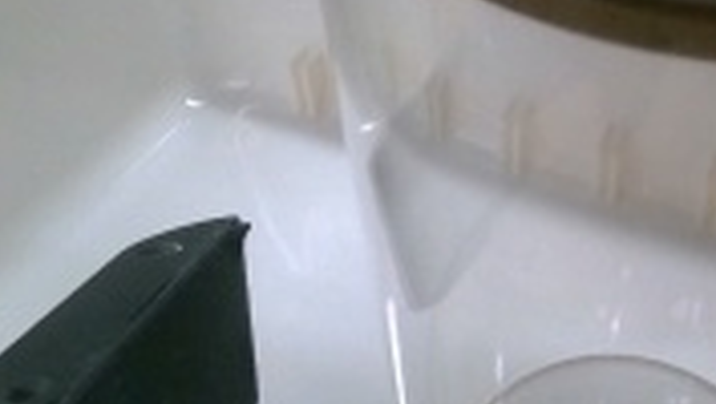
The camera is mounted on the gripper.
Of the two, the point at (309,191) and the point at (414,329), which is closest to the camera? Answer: the point at (414,329)
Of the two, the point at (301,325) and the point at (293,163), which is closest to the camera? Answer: the point at (301,325)
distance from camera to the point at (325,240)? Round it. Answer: 0.19 m
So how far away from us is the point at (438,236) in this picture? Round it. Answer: 0.19 m
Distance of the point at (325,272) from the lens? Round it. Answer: 0.19 m
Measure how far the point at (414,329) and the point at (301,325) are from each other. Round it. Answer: 0.02 m
